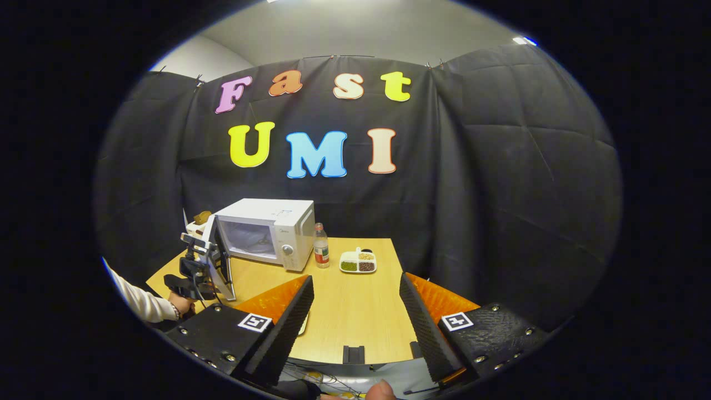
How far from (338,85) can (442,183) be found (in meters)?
0.909

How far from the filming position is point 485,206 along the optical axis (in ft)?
2.083

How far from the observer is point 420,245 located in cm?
111.0

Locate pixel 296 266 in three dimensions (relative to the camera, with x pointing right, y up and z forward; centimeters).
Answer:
(-23.5, -27.3, 62.5)

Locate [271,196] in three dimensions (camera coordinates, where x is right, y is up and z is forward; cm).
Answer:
(-53.0, 5.1, 101.4)

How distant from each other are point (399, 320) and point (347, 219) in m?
0.729

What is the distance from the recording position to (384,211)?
3.451ft

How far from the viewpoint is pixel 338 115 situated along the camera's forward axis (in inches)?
36.20

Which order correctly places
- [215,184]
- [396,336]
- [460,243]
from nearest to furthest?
[396,336] → [460,243] → [215,184]

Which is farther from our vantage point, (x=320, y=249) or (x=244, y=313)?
(x=320, y=249)

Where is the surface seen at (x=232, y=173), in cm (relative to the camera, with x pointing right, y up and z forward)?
(-80.6, 22.9, 93.2)

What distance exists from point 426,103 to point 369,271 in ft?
3.683

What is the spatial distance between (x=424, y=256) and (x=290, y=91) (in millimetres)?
1543

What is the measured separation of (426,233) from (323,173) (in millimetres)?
779

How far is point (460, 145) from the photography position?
767 millimetres

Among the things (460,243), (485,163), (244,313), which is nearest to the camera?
(244,313)

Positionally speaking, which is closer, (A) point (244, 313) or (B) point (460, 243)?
(A) point (244, 313)

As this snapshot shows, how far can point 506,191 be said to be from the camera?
0.521m

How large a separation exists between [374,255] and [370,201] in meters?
0.398

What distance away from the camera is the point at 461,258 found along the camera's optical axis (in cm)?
73.5

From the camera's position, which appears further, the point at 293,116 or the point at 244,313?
the point at 293,116

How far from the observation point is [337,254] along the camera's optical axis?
0.789 meters

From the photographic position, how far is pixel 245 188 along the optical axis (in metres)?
0.976
